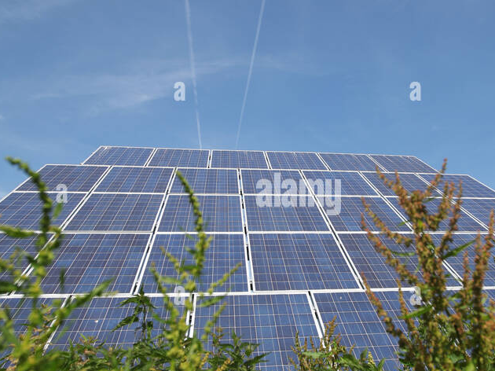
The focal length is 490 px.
Measured point to point, the point at (455, 297) and the solar cell at (107, 323) are 3.21 m apart.
The solar cell at (107, 323) appears at a camera distance of 3.82 m.
The picture puts the point at (455, 297) at a depth of 1.30 m.
